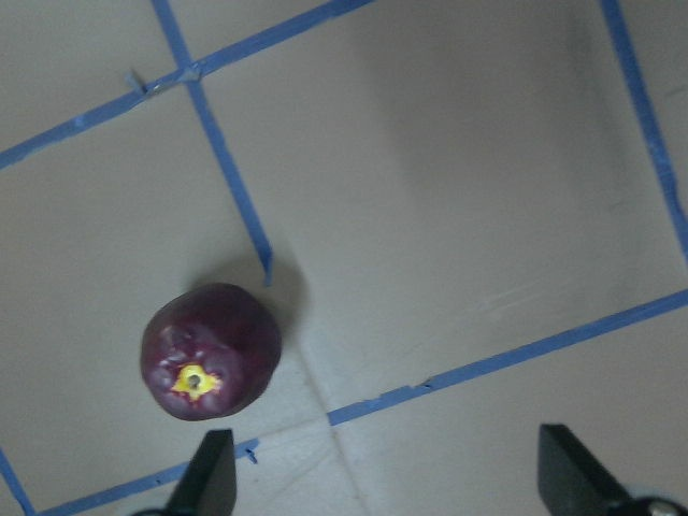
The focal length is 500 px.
1. depth from camera for the dark maroon apple
In centimeters, please. Tell me briefly.
Somewhere near 25.8 cm.
2. How broad is the dark maroon apple? In centimeters, please. Tell me briefly.
Somewhere near 7.5 cm.
